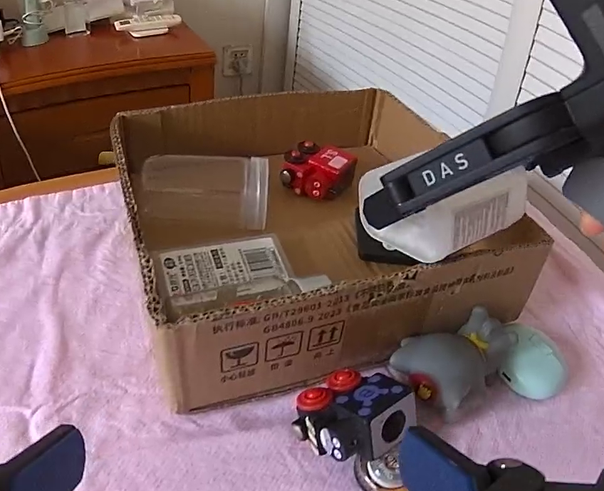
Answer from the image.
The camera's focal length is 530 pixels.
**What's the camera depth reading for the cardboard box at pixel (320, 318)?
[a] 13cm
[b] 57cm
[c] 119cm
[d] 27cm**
d

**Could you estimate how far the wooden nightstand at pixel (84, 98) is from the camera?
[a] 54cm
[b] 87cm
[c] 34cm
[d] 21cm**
b

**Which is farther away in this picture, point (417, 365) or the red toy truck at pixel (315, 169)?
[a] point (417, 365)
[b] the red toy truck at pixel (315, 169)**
b

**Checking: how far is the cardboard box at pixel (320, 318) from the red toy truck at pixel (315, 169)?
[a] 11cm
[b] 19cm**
b

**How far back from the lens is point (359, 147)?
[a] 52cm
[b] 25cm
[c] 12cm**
a

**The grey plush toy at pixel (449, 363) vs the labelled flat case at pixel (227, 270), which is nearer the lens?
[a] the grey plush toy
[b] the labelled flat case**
a

